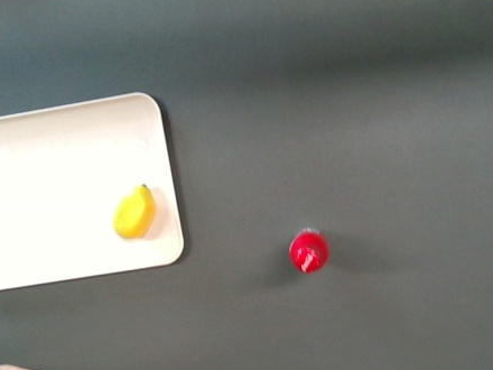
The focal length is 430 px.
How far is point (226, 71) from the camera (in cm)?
66.2
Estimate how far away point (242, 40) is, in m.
0.658
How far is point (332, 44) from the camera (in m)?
0.656
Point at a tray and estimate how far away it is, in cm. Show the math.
Location: (34, 183)
Opposite edges: (41, 110), (71, 278)
Span in the image = √((71 − 41)² + (278 − 110)²) = 171 px
Actual span ≈ 27.0 cm
Distance = focal length × actual span ÷ span in the image = 430 × 27.0 ÷ 171 = 67.9 cm
